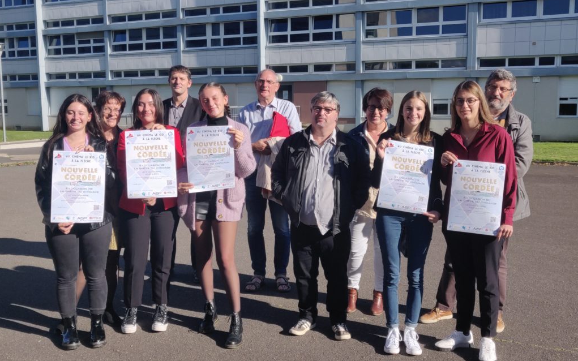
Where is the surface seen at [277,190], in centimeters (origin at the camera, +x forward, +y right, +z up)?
(450, -9, -8)

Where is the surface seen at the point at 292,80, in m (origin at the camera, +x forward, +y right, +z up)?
(33.64, 0.21, 6.28)

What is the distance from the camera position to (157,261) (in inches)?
182

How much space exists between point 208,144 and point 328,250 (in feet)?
4.35

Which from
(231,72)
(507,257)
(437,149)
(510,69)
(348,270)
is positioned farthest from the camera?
(231,72)

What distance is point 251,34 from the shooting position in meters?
34.7

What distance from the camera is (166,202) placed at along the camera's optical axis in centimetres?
456

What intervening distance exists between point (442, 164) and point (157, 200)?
2.36 meters

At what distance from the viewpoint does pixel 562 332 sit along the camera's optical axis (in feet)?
14.4

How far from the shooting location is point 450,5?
97.1ft

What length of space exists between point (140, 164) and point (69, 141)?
0.58 m

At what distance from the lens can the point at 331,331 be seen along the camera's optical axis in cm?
461

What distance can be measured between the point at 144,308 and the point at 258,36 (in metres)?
30.4

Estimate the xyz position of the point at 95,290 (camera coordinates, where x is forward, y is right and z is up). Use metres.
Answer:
(4.38, -1.57, -0.89)

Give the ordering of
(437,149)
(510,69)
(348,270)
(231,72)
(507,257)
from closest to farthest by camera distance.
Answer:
(437,149) < (348,270) < (507,257) < (510,69) < (231,72)

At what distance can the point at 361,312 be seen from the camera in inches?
198

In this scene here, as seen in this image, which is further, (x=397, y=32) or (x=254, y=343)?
(x=397, y=32)

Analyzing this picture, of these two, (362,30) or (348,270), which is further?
(362,30)

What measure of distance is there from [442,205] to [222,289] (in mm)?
2612

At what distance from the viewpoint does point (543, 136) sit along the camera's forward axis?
93.1 feet

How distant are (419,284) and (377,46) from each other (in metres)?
28.9

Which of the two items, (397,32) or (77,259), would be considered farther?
(397,32)

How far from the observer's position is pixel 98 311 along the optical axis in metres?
4.37
